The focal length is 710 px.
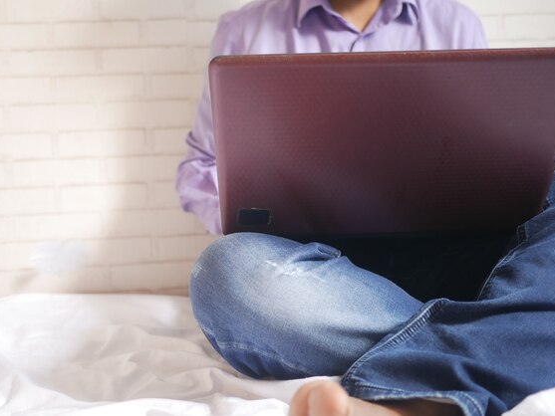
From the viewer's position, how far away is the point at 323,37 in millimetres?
1330

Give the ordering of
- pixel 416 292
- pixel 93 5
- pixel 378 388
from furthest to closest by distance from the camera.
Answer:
pixel 93 5, pixel 416 292, pixel 378 388

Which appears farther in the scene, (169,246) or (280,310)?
(169,246)

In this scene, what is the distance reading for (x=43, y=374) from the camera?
1.16 meters

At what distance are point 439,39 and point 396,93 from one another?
2.10 ft

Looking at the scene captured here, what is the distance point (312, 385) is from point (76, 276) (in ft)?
3.47

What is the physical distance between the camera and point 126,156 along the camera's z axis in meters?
1.58

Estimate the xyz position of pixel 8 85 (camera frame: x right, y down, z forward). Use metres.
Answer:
(-0.58, -0.26, 1.53)

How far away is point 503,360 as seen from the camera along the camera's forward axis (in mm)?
804

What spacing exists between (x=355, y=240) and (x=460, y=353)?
1.00 ft

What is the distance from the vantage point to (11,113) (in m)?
1.54

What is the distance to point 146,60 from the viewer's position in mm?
1550

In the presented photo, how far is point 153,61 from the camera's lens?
5.09 ft

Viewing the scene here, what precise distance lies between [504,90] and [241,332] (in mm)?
445

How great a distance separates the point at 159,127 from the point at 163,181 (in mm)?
121

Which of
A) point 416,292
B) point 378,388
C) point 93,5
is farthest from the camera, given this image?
point 93,5

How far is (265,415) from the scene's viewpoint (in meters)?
0.87

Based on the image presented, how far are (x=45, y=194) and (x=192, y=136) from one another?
406mm

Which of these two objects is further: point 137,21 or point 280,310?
point 137,21

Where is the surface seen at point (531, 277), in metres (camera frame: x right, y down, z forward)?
(0.31, 0.08, 0.87)

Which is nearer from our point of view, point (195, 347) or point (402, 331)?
point (402, 331)

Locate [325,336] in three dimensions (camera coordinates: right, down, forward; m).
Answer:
(0.06, 0.16, 0.89)

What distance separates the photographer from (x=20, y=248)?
1599mm
